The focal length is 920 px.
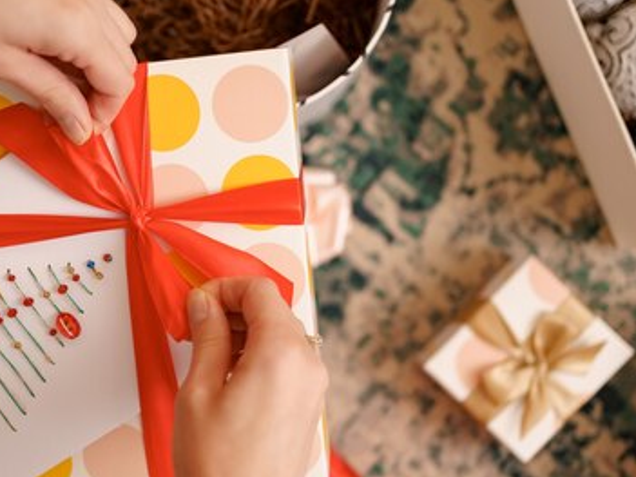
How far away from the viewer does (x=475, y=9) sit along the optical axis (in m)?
0.96

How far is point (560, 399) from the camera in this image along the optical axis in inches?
34.7

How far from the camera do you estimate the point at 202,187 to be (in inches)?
24.5

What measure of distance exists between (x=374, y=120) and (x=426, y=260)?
0.15m

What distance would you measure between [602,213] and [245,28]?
1.37 ft

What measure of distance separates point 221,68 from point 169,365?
0.67ft

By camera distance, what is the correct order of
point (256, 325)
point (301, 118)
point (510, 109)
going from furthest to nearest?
point (510, 109)
point (301, 118)
point (256, 325)

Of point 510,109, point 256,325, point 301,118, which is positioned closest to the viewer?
point 256,325

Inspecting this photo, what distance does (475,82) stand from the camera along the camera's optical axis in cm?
96

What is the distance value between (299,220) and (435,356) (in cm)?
30

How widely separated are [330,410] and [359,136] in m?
0.28

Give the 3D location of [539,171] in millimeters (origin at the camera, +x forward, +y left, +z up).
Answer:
(964, -221, 67)

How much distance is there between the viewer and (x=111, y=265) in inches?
24.3

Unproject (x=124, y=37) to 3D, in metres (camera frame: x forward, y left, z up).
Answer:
(0.55, 0.12, 0.12)

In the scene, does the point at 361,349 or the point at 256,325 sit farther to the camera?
the point at 361,349

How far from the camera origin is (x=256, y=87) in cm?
62

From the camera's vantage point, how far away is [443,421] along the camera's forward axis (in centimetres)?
95

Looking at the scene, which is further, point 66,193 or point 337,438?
point 337,438

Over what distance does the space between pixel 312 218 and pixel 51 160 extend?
0.33 m

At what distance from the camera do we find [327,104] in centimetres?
80

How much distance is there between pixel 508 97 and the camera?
961 mm

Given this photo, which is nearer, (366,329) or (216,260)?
(216,260)

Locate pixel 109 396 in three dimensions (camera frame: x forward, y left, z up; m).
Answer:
(0.62, 0.14, -0.11)
